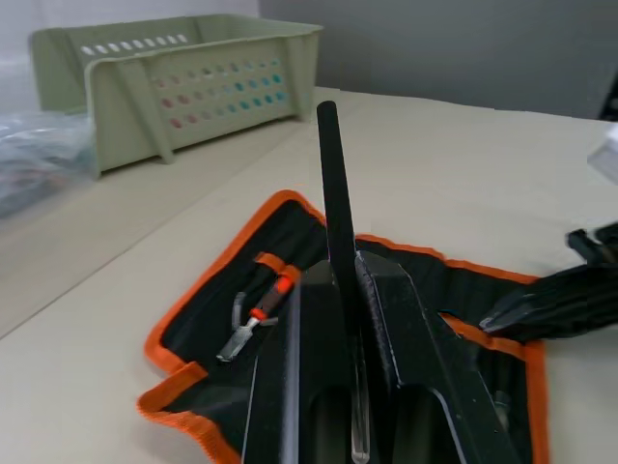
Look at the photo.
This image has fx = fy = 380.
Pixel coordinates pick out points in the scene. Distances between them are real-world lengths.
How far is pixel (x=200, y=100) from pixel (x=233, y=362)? 30.4 cm
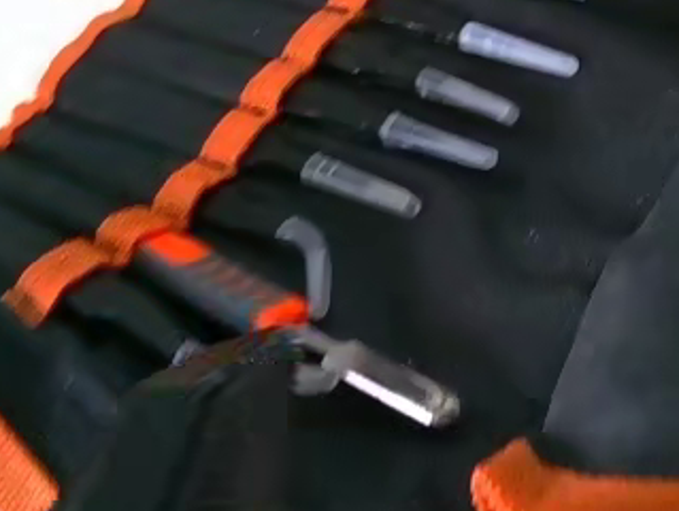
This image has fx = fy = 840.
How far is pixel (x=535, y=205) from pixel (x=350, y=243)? 3.3 cm
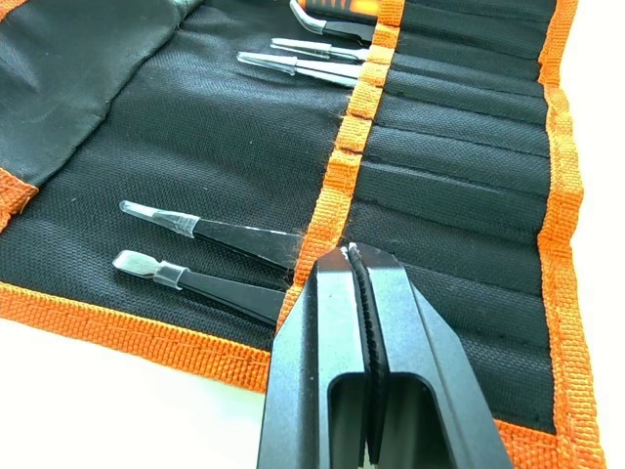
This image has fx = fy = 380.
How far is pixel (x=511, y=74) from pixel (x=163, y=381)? 16.5 cm
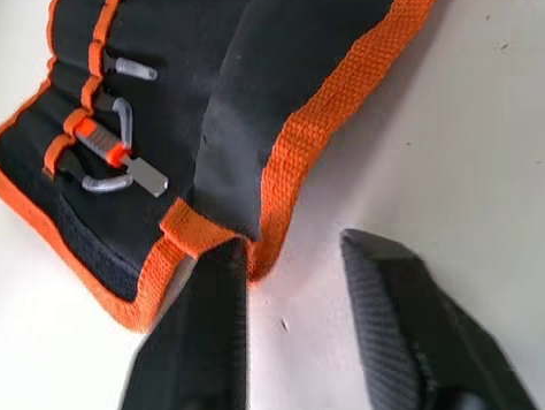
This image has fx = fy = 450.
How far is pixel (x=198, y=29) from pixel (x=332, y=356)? 11.0 cm
